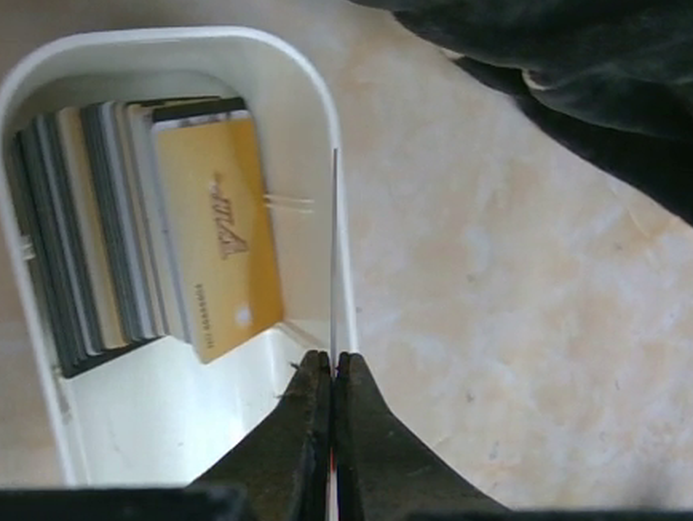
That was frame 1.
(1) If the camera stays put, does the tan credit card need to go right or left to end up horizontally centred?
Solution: right
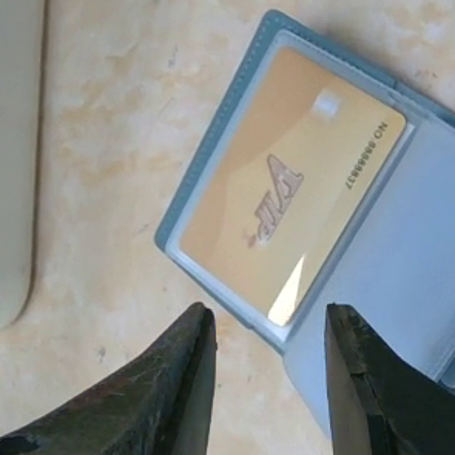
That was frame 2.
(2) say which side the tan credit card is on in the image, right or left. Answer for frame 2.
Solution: right
